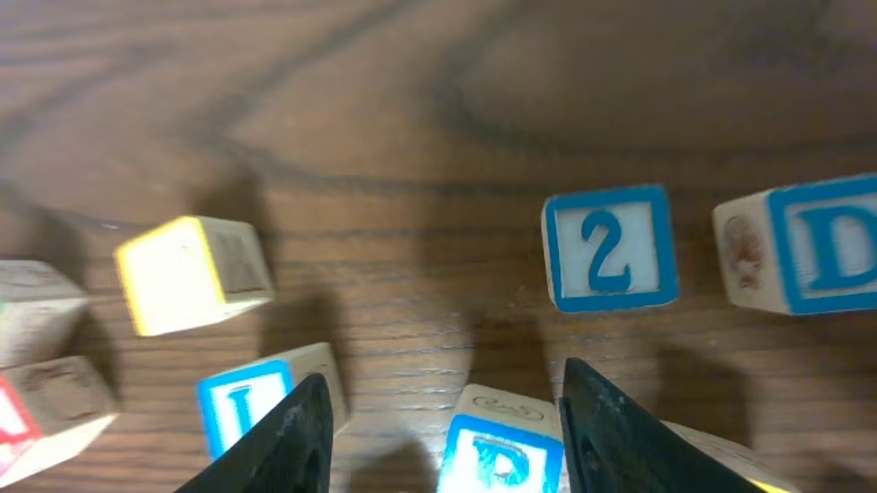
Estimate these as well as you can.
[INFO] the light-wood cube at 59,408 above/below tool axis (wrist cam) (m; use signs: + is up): -0.05
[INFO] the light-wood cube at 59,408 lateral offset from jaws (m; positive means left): +0.13
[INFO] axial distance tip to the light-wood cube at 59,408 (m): 0.04
